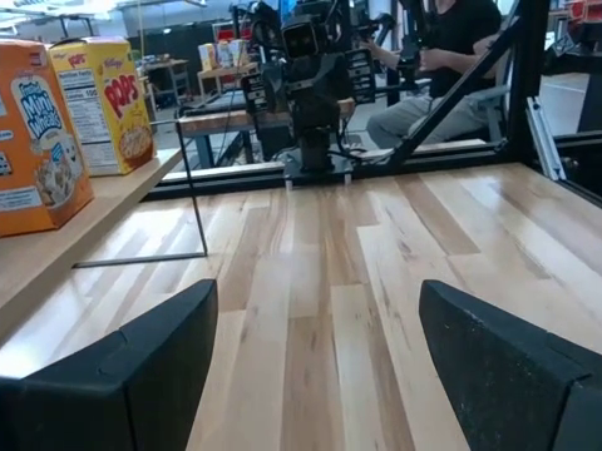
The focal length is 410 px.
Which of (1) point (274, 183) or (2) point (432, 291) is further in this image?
(1) point (274, 183)

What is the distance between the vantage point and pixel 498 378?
0.074 metres

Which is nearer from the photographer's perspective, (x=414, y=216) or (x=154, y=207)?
(x=414, y=216)

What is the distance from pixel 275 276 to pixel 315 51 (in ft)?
1.033

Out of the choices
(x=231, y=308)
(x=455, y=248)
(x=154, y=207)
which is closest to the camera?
(x=231, y=308)

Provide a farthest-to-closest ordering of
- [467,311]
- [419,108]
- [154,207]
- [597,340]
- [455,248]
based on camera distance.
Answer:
[419,108] > [154,207] > [455,248] > [597,340] > [467,311]

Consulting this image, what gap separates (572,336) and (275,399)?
0.818ft

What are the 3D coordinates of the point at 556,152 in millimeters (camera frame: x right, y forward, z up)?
(415, 671, 119)

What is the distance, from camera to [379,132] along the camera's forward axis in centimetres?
222.1

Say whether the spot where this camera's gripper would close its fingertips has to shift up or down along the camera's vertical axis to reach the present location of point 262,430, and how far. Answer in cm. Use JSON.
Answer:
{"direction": "down", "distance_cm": 12.7}

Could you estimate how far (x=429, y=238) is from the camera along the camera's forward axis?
521 mm

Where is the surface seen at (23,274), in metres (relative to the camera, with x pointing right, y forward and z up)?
(-0.158, 0.223, -0.028)

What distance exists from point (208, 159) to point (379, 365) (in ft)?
5.552

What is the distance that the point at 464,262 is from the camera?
0.459 metres

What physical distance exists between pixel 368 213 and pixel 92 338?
39.9cm

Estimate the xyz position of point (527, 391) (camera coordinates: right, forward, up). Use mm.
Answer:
(37, 67, -27)

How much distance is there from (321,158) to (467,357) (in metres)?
0.679

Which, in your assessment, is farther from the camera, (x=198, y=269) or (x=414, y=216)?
(x=414, y=216)

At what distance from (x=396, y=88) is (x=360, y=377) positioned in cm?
185.1

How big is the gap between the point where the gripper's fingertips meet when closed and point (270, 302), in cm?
32.9

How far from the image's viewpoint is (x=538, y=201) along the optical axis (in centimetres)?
58.6

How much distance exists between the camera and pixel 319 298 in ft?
1.404

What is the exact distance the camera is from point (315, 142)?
73.4cm

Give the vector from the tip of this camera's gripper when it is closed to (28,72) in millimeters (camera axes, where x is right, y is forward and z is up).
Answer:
(-194, 161, 126)

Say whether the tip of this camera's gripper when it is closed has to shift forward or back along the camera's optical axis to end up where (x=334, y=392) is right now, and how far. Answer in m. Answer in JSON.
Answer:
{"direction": "forward", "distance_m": 0.202}

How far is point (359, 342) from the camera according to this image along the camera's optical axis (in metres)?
0.359

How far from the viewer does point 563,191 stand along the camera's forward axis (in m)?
0.608
